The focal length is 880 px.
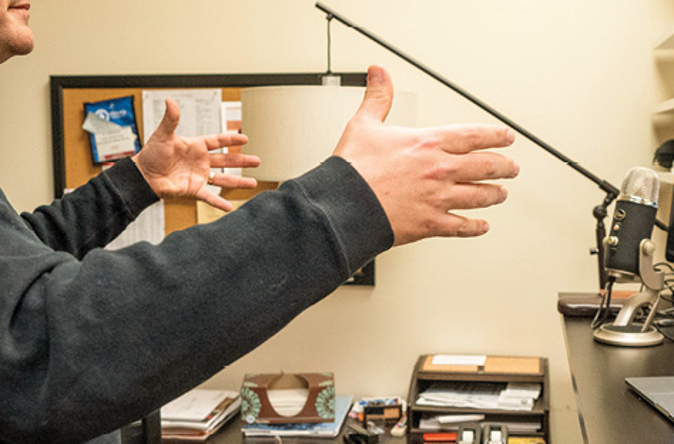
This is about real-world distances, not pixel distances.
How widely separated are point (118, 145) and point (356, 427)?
106 centimetres

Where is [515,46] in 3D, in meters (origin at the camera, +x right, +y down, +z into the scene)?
(0.48, -0.47, 2.35)

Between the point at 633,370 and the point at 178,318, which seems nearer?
the point at 178,318

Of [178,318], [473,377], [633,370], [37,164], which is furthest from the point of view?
[37,164]

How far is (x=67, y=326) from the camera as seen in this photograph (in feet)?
2.09

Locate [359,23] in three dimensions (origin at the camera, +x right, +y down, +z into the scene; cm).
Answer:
(6, -55, 242)

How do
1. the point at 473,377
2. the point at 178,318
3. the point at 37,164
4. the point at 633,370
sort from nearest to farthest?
the point at 178,318 → the point at 633,370 → the point at 473,377 → the point at 37,164

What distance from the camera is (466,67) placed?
2376mm

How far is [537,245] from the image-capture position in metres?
2.39

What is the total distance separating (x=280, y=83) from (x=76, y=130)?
627mm

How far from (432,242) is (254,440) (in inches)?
28.5

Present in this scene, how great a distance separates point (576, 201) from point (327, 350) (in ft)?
2.66

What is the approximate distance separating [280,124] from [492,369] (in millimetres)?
814

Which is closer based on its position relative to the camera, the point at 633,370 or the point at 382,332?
the point at 633,370

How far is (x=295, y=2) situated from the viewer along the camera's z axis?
2.45m

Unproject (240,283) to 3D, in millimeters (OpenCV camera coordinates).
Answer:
(-73, 47, 671)

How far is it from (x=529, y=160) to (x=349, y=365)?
2.51 ft

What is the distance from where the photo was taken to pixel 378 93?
810 millimetres

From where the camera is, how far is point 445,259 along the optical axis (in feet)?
8.01

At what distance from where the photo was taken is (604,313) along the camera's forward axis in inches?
72.8

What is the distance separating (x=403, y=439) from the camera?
219 cm

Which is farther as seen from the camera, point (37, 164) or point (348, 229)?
point (37, 164)

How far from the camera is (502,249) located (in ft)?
7.92
